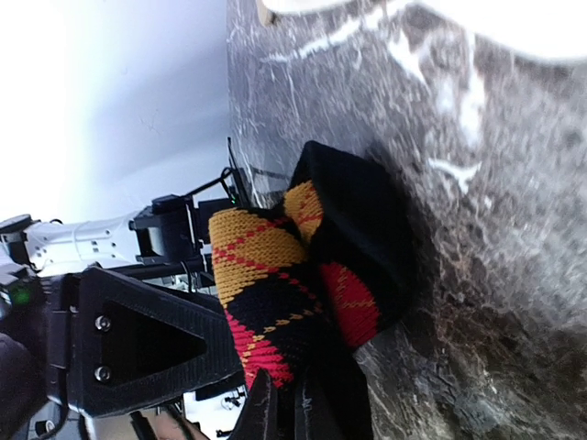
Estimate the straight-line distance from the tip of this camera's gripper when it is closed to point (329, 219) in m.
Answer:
0.05

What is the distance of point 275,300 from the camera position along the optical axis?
0.09m

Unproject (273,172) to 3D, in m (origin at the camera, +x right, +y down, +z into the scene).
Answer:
(-0.009, -0.039, 0.252)

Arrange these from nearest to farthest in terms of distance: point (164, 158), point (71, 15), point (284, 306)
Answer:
point (284, 306) < point (71, 15) < point (164, 158)

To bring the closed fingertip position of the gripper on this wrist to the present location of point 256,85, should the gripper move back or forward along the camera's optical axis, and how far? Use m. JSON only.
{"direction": "forward", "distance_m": 0.175}

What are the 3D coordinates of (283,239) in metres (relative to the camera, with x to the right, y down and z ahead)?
(0.000, 0.006, 0.099)

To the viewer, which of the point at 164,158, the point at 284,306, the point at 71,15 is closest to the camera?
the point at 284,306

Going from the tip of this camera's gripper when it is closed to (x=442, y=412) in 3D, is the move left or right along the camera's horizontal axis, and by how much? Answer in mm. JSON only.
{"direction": "right", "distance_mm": 48}

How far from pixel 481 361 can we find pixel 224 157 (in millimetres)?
600

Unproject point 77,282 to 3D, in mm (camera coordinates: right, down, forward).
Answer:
(-87, 26, 111)

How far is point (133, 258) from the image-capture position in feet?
1.25

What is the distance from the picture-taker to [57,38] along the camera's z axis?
1.283 feet

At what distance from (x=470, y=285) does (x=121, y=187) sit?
65.7cm

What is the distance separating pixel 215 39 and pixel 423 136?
0.52 m

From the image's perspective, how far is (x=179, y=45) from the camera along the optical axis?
1.529 ft

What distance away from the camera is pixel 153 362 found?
0.320ft

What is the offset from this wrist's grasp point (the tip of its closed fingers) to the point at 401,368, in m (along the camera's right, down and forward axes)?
(0.041, 0.001, 0.005)

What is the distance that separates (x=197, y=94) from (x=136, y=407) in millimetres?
538

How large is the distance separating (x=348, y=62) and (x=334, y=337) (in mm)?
95

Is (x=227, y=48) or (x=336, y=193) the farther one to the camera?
(x=227, y=48)

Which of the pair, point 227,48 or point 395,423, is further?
point 227,48

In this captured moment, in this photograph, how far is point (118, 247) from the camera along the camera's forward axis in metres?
0.38

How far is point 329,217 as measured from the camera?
94 mm

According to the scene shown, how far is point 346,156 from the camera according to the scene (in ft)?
0.33

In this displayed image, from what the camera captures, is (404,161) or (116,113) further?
(116,113)

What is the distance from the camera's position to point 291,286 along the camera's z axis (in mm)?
90

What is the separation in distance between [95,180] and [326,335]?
2.094ft
